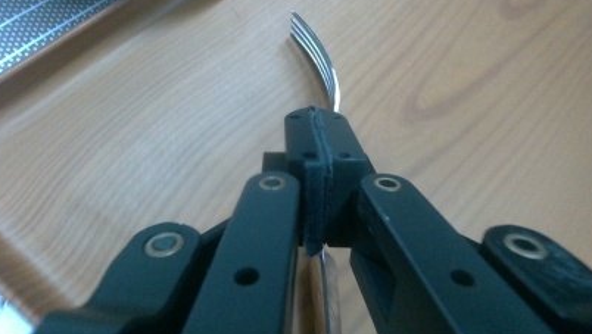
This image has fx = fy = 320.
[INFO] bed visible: no
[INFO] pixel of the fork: (317,52)
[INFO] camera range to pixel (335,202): 0.087 metres
